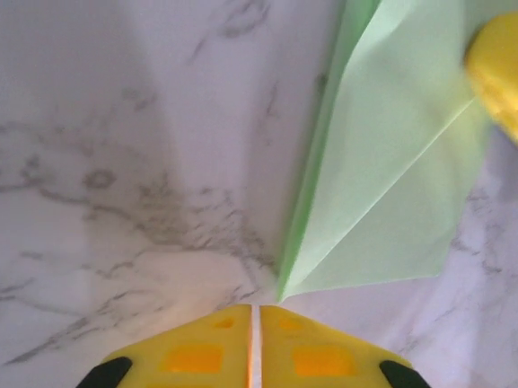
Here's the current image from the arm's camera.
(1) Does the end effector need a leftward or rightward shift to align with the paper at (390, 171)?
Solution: right
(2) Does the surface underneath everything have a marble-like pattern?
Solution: Yes, the surface has grey marble-like veins running across it.
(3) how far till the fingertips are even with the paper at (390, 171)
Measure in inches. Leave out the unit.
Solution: 1.5
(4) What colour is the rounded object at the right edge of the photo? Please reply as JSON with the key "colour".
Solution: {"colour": "yellow"}
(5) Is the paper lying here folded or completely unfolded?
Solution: folded
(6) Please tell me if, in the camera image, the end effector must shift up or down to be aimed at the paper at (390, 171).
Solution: up
